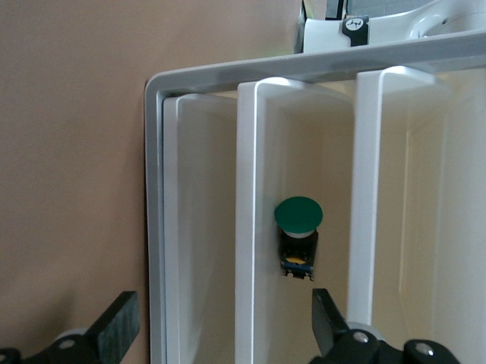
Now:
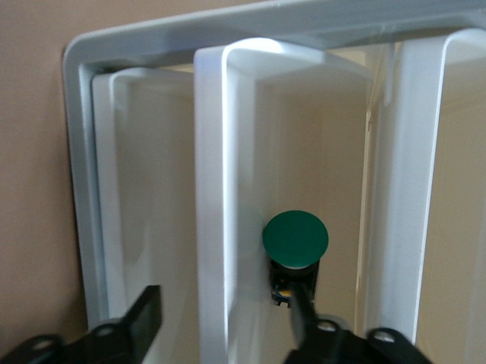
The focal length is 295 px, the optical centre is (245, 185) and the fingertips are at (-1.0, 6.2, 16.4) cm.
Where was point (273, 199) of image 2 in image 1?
[283, 188]
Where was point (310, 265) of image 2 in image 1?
[309, 236]
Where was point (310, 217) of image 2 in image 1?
[310, 199]
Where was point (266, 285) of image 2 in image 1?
[276, 256]
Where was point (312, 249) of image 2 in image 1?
[310, 221]
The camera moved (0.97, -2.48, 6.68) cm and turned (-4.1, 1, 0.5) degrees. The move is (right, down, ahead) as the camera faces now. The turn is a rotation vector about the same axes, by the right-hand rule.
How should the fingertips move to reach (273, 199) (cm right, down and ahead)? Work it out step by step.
Match in image 1: (283, 188)
Lens distortion: small
Without the rotation = (283, 188) rotated by (4.1, -1, -0.5) degrees = (278, 167)
Parallax in y = 167 − 199 = -32 px
Pixels from centre = 167 − 185 = -18 px
Depth = (focal length × move down − pixels from centre × move ahead) / parallax = (295 × (-2.48) − (-18) × 6.68) / (-32) = (-731.6 − (-120.24)) / (-32) = -611.36 / (-32) = 19.1 cm
Right of the camera = (x − centre x) × depth / focal length = (273 − 245) × 19.1 / 295 = 1.8 cm
Down from the camera = (y − centre y) × depth / focal length = (199 − 185) × 19.1 / 295 = 0.9 cm
From the fingertips = (right, down, depth) − fingertips = (1.8, 0.9, 19.1) − (-1.0, 6.2, 16.4) = (2.8, -5.3, 2.7) cm
Is that point where the fingertips would close? no
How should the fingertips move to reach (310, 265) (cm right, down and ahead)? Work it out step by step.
Match in image 1: (309, 236)
Lens distortion: small
Without the rotation = (309, 236) rotated by (4.1, -1, -0.5) degrees = (303, 214)
Parallax in y = 214 − 265 = -51 px
Pixels from centre = 214 − 185 = 29 px
Depth = (focal length × move down − pixels from centre × move ahead) / parallax = (295 × (-2.48) − 29 × 6.68) / (-51) = (-731.6 − 193.72) / (-51) = -925.32 / (-51) = 18.1 cm
Right of the camera = (x − centre x) × depth / focal length = (310 − 245) × 18.1 / 295 = 4.0 cm
Down from the camera = (y − centre y) × depth / focal length = (265 − 185) × 18.1 / 295 = 4.9 cm
From the fingertips = (right, down, depth) − fingertips = (4.0, 4.9, 18.1) − (-1.0, 6.2, 16.4) = (5.0, -1.3, 1.7) cm
Is that point where the fingertips would close? no
